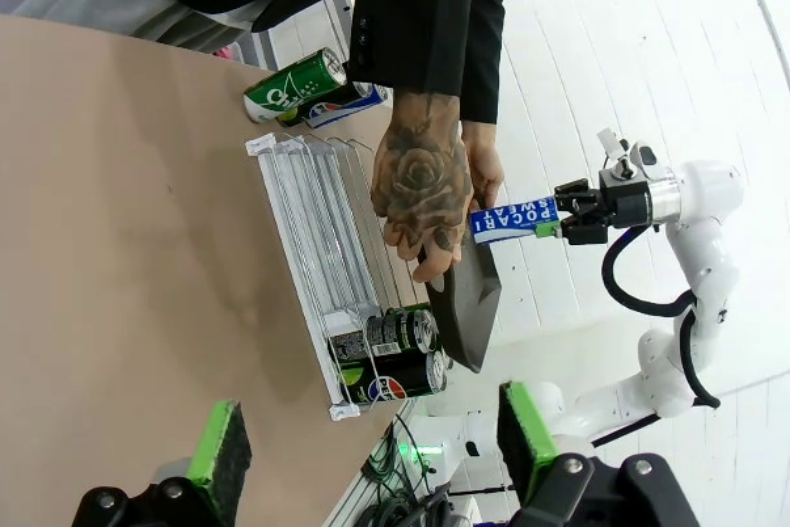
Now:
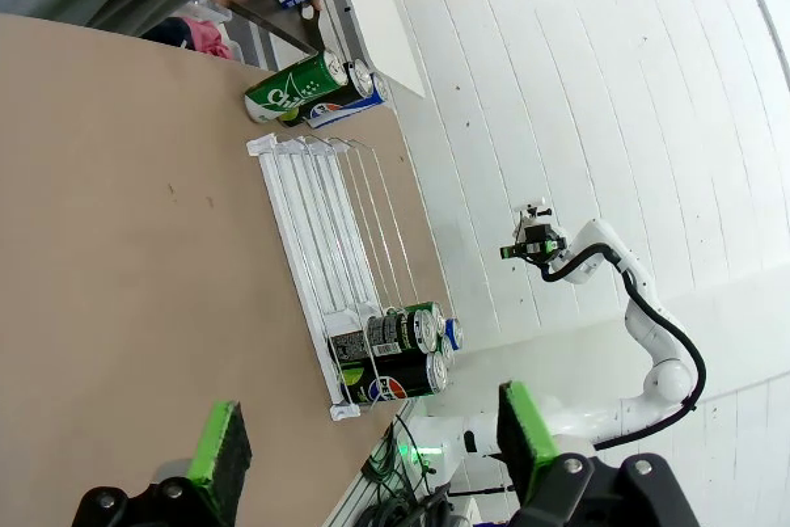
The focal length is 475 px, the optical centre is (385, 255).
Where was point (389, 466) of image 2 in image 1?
[389, 465]
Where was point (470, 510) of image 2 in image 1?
[471, 510]
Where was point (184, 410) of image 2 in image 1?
[183, 411]
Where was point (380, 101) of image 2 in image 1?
[379, 101]
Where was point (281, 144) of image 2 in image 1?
[279, 144]
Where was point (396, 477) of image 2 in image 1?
[396, 477]
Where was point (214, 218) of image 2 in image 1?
[213, 218]
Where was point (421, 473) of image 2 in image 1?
[421, 473]
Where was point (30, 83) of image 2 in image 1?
[29, 83]
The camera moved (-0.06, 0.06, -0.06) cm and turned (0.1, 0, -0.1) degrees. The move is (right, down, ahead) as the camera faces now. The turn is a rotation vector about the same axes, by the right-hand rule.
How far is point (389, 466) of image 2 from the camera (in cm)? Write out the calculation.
In image 1: (389, 465)
Lens distortion: too large to triangulate
Depth by eye: about 102.0 cm
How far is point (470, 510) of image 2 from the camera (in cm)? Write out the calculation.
In image 1: (471, 510)
Lens distortion: too large to triangulate
Depth by eye: about 133.0 cm
